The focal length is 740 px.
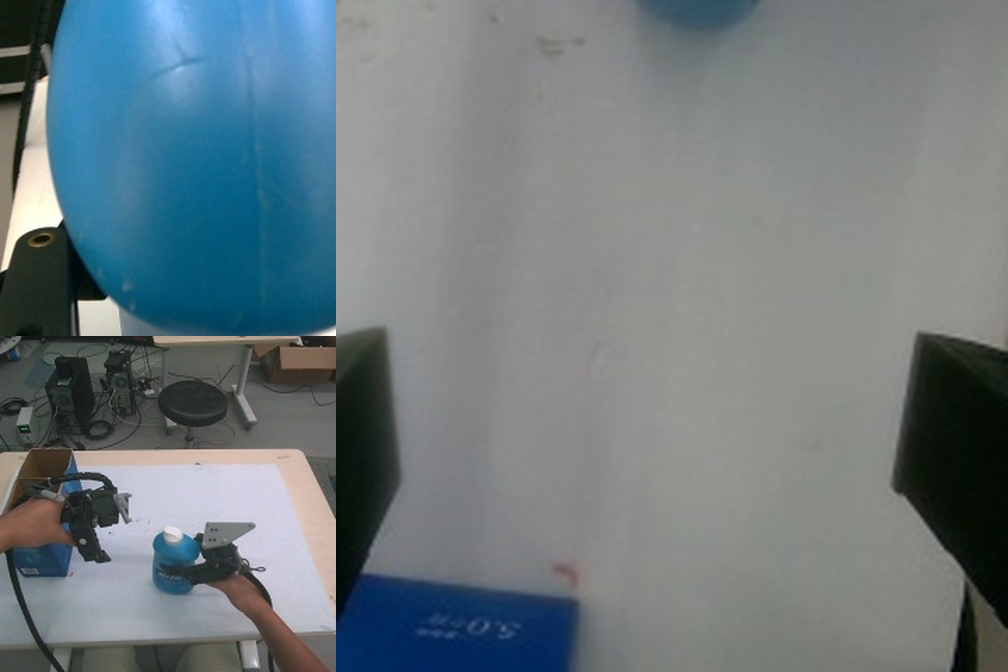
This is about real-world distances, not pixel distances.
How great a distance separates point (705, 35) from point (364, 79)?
117mm

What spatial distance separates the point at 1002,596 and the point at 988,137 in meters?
0.205

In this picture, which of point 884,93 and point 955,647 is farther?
point 955,647

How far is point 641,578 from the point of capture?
0.272m

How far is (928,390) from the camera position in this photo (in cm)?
10.2

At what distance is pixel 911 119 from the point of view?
255 mm

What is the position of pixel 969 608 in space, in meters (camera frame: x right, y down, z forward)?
(0.111, 0.104, 0.291)

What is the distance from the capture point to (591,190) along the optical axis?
0.826 feet

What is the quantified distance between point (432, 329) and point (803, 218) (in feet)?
0.443

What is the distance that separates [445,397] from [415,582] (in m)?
0.074

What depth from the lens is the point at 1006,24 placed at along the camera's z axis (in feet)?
0.830

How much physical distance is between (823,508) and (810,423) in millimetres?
32

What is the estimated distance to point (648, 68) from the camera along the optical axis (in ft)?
0.812

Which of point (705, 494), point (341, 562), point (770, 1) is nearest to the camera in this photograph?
point (341, 562)

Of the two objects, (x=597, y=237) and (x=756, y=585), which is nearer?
(x=597, y=237)

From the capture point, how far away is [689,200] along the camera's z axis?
0.834ft

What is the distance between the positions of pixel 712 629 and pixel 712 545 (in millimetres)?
34

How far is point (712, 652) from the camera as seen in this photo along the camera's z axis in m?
0.278

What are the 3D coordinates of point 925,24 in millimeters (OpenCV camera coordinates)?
(81, -101, 251)

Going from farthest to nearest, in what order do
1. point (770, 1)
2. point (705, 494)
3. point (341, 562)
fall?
point (705, 494) > point (770, 1) > point (341, 562)

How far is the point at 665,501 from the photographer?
0.268 m

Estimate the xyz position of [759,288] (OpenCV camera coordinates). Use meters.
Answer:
(0.029, -0.016, 0.260)

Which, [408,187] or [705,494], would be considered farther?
[705,494]
